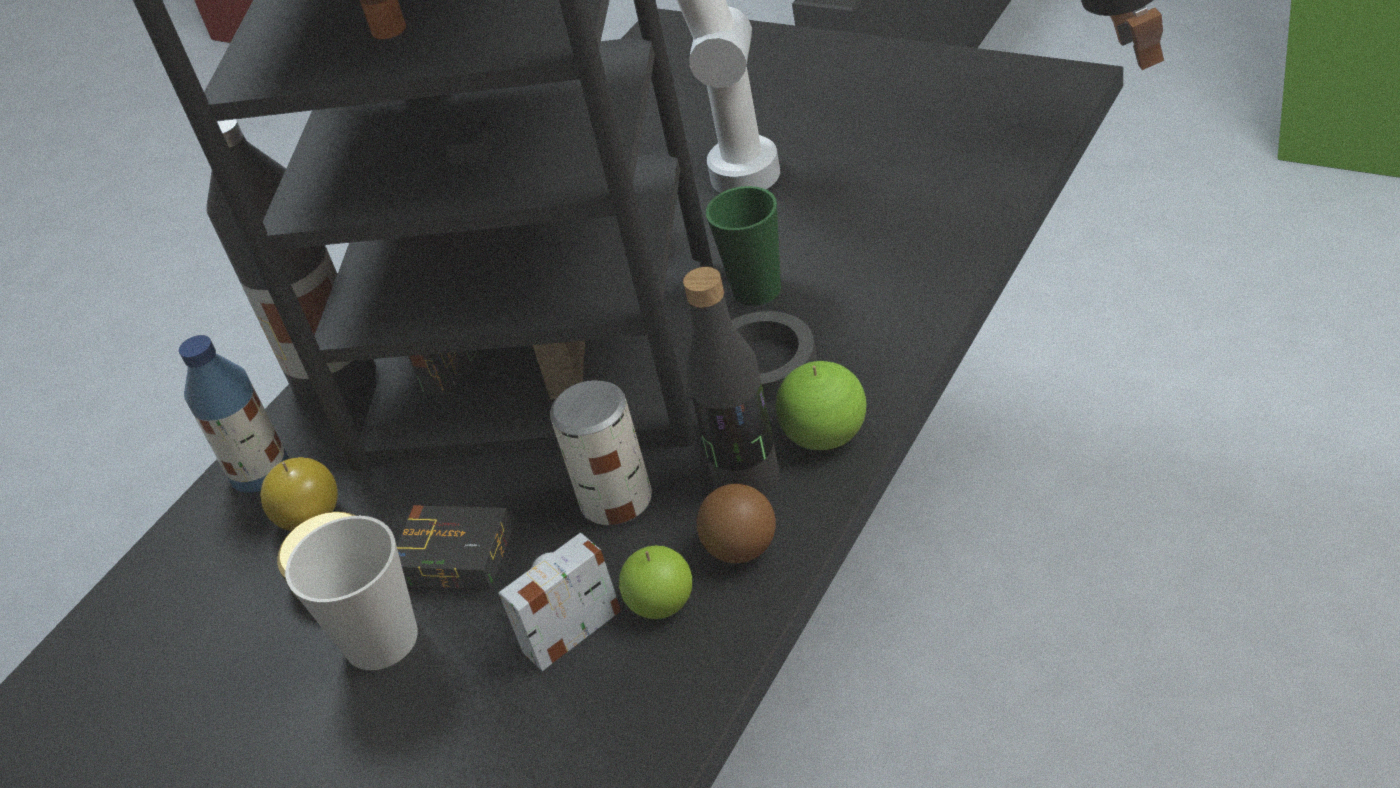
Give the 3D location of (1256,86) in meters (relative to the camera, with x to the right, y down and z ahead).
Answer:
(1.016, -0.561, 2.885)

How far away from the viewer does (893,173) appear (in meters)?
1.712

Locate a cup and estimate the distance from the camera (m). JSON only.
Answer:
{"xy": [747, 242], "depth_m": 1.525}

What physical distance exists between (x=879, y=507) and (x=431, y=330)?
104.1 centimetres

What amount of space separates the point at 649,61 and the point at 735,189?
0.178m

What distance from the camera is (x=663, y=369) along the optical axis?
1395 millimetres

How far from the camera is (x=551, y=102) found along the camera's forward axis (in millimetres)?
1409

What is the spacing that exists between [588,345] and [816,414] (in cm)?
29.2

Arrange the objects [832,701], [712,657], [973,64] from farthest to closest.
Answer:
[832,701], [973,64], [712,657]

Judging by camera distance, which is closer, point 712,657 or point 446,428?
point 712,657

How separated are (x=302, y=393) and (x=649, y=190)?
408 mm

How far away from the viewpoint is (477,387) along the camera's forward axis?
5.081 feet

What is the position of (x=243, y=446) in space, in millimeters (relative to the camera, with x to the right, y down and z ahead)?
(-428, 49, 1480)

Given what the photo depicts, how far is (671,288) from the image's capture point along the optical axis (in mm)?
1609

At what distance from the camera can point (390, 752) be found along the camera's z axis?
4.149 feet

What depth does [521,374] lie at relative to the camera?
1.551 m

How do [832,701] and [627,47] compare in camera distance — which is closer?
[627,47]

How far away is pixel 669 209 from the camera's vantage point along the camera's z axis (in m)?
1.484
